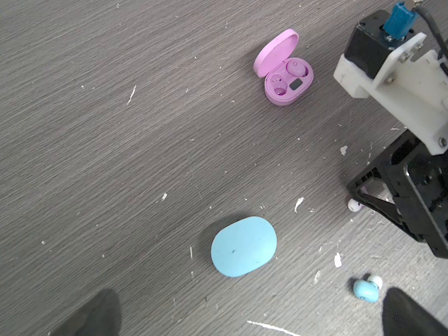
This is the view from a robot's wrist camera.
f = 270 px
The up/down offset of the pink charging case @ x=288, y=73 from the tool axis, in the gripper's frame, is 25 mm up.
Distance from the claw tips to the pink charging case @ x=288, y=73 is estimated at 244 mm.
